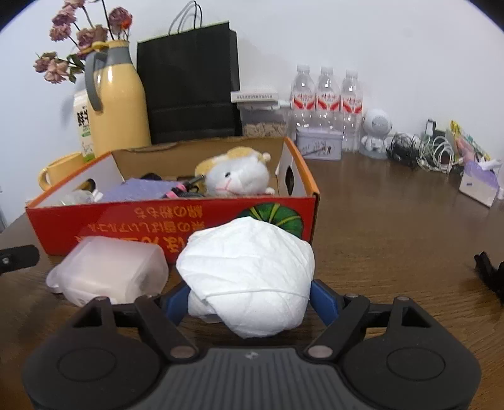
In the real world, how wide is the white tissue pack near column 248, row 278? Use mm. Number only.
75

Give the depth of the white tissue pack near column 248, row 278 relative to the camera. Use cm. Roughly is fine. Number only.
11

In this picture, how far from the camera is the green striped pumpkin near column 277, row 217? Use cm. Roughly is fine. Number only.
17

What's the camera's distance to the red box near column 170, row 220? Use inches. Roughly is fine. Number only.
7

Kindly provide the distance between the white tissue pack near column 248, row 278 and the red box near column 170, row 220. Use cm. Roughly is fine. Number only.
10

